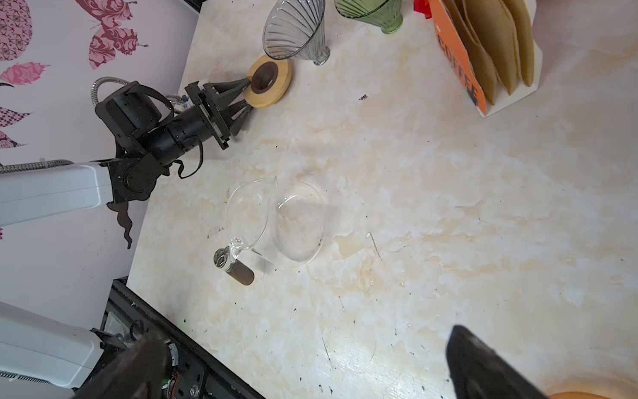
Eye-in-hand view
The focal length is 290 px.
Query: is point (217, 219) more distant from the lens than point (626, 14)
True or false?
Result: True
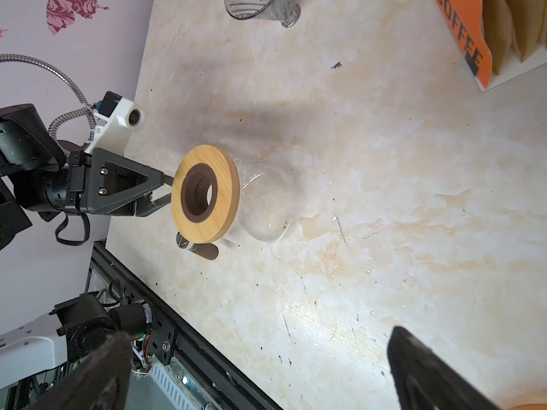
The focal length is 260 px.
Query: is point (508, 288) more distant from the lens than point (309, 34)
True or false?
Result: False
